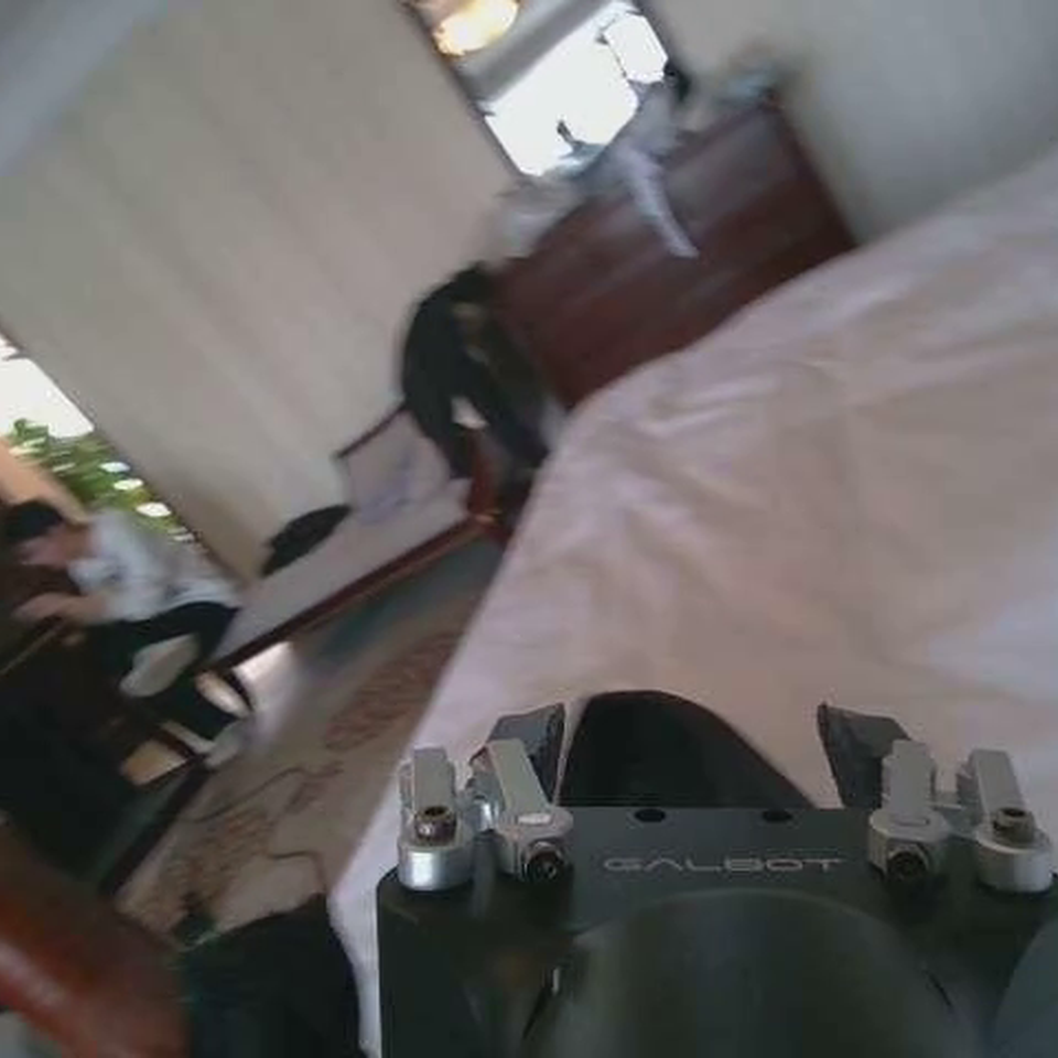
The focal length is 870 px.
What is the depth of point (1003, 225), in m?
1.092
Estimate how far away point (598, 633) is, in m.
0.778
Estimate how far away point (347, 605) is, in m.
3.356
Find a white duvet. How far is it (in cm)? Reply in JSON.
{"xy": [1010, 486], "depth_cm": 58.6}
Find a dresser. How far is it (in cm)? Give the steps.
Position in the image: (600, 303)
Opposite edges: (519, 342), (813, 167)
Size in pixels = √((813 − 519)² + (342 − 167)²) = 342 px
Physical size ≈ 114.3 cm
Distance from the camera = focal length × physical size ÷ size in pixels = 870 × 114.3 ÷ 342 = 290.8 cm
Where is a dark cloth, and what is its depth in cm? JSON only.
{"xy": [444, 373], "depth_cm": 276.6}
